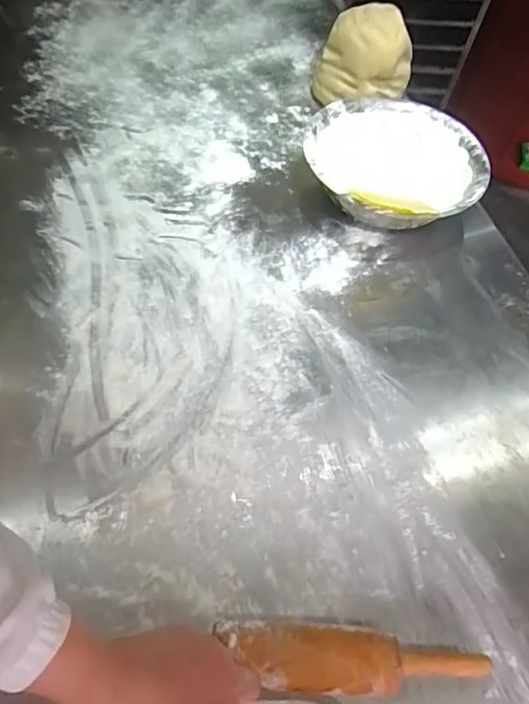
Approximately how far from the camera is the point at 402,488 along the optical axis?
0.609 meters

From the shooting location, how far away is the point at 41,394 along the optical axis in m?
0.616

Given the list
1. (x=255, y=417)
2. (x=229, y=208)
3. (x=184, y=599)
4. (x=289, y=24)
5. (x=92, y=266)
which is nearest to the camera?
(x=184, y=599)

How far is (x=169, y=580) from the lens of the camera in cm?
52.9

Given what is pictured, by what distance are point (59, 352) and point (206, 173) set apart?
15.62 inches

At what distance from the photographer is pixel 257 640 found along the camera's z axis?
468 millimetres

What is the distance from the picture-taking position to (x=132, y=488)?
574 millimetres

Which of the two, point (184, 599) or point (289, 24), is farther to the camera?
point (289, 24)

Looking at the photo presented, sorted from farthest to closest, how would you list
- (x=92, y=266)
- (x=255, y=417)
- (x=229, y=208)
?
(x=229, y=208)
(x=92, y=266)
(x=255, y=417)

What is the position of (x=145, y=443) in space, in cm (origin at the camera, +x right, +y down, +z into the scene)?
(-13.6, 10.4, 59.8)

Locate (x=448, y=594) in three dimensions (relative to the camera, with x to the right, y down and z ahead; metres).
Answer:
(0.189, 0.250, 0.551)

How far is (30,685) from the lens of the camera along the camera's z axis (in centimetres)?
31.8

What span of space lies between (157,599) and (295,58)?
102.6 centimetres

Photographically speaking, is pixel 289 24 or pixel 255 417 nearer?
pixel 255 417

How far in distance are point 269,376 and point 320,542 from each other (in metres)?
0.206

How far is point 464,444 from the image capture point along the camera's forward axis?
0.651 meters

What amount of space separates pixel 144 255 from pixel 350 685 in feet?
1.879

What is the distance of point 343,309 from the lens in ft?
2.418

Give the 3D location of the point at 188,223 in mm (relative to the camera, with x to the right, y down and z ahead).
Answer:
(-117, -198, 798)

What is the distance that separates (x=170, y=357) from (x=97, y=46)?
746mm

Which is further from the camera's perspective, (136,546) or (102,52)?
(102,52)

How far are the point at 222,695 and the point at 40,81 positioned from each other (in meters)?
1.025

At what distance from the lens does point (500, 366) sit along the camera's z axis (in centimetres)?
71.8
